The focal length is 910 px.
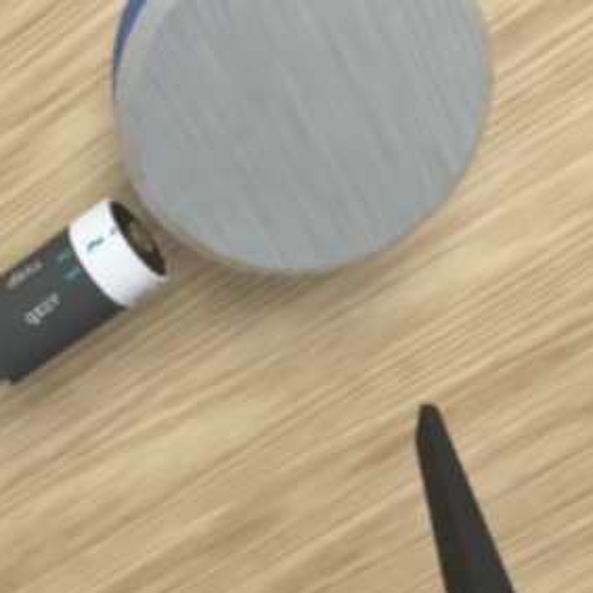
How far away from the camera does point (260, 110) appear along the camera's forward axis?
0.639 feet

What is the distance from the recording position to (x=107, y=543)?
29.8 cm

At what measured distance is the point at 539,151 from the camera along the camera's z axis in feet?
0.833

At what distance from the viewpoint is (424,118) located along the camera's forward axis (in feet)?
0.667

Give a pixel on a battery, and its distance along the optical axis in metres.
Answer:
(61, 292), 0.219 metres

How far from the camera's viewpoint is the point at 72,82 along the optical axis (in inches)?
8.59

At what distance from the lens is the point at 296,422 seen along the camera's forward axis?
11.28 inches

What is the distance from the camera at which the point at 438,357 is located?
284 millimetres

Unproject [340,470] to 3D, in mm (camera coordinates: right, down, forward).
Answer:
(14, 56, 300)

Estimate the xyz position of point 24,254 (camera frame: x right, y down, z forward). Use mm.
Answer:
(-73, -11, 239)

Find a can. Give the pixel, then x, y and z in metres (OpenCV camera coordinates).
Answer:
(298, 82), at (0.000, -0.046, 0.193)

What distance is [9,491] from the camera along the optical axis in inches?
10.99
